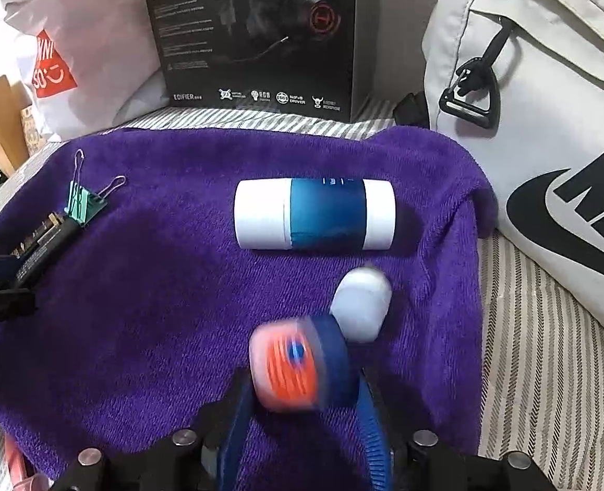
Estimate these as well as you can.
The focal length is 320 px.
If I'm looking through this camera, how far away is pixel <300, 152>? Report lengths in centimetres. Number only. 18.9
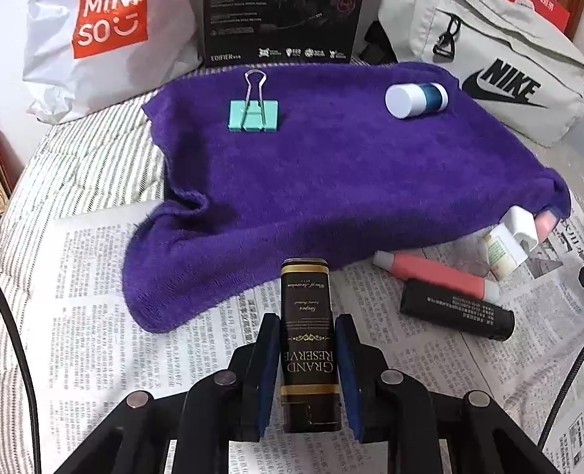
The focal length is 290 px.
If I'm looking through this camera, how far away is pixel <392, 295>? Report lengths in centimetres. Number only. 15.9
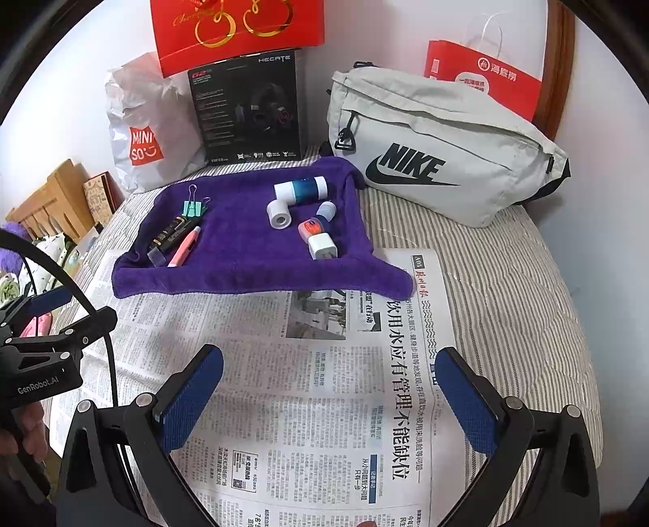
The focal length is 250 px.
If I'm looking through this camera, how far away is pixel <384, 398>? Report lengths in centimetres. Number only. 20.1
